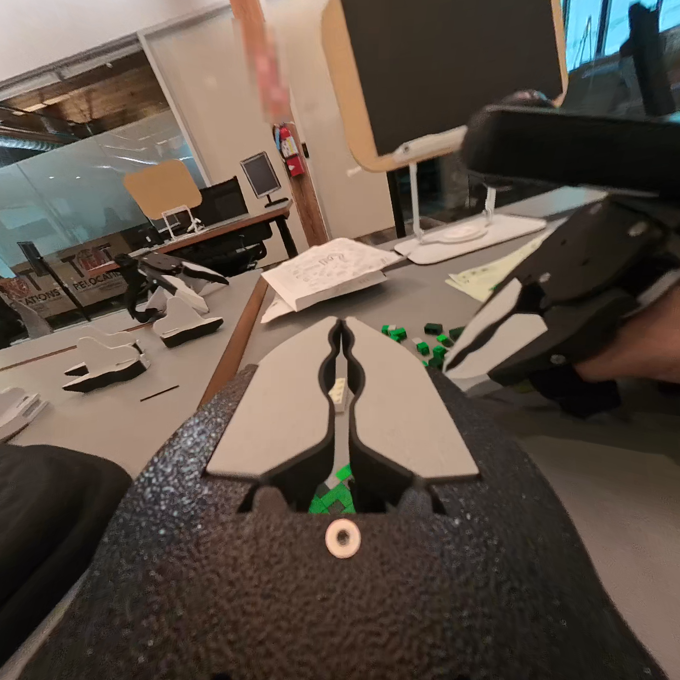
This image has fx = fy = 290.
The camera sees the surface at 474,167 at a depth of 13cm.
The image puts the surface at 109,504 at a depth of 17cm.
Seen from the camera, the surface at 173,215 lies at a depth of 170cm.
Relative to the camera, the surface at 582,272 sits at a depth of 14cm.
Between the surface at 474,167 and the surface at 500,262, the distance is 32cm.
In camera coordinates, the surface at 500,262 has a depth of 40cm.
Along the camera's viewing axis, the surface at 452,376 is 20cm out.
